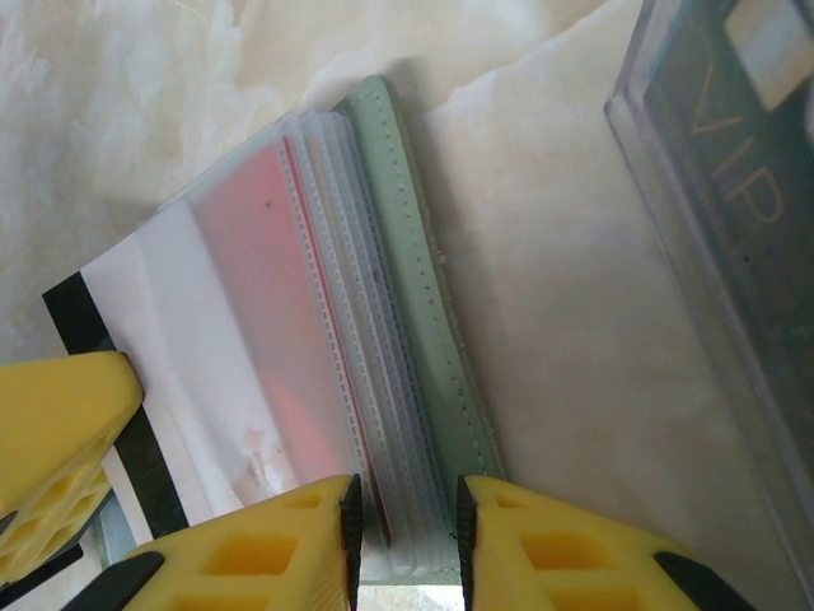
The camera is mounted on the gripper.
What three-part shift, in the hand's frame, reaches the green cover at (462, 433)? A rough figure will do.
1 cm right, 1 cm up and 1 cm forward, gripper frame.

